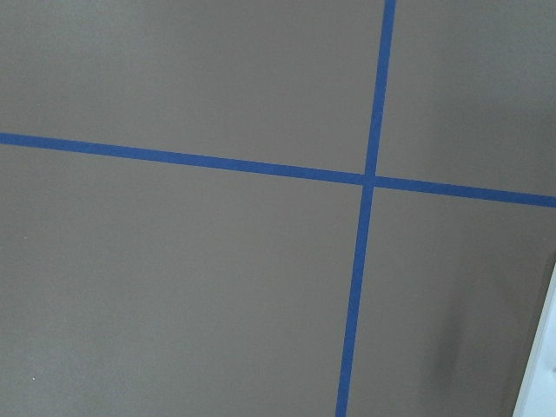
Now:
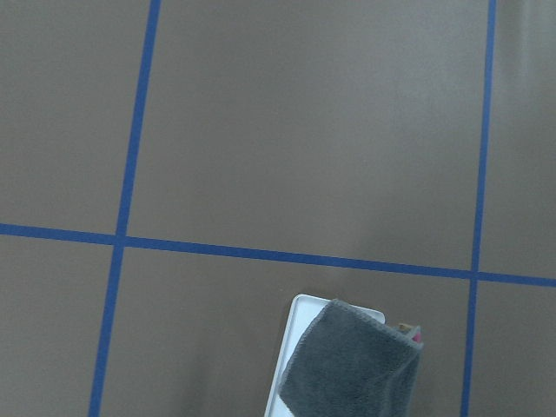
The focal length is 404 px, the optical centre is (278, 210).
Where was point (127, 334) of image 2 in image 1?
[376, 279]
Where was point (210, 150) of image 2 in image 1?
[466, 78]
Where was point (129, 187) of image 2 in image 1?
[379, 122]
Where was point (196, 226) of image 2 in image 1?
[450, 165]
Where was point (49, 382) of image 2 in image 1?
[301, 323]
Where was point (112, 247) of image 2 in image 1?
[361, 187]
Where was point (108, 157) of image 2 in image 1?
[356, 90]
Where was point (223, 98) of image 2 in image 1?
[481, 16]
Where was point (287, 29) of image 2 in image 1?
out of view
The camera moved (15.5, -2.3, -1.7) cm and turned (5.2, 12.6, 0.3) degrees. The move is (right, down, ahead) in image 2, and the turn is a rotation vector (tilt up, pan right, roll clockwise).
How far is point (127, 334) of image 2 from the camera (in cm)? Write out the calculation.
Match in image 1: (376, 279)
Lens distortion: small
Corrected for the turn = (376, 279) rotated by (-5.2, -12.6, -0.3) degrees = (287, 315)
Shift in x = 287 - 127 = 160 px
Pixels from centre = 287 - 278 = 9 px
Depth = (focal length * move right - pixels from centre * move ahead) / shift = (404 * 15.5 - 9 * (-1.7)) / 160 = (6262 - (-15.3)) / 160 = 6277.3 / 160 = 39.2 cm
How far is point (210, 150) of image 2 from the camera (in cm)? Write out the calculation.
Match in image 1: (466, 78)
Lens distortion: small
Corrected for the turn = (466, 78) rotated by (-5.2, -12.6, -0.3) degrees = (363, 125)
Shift in x = 363 - 210 = 153 px
Pixels from centre = 363 - 278 = 85 px
Depth = (focal length * move right - pixels from centre * move ahead) / shift = (404 * 15.5 - 85 * (-1.7)) / 153 = (6262 - (-144.5)) / 153 = 6406.5 / 153 = 41.9 cm
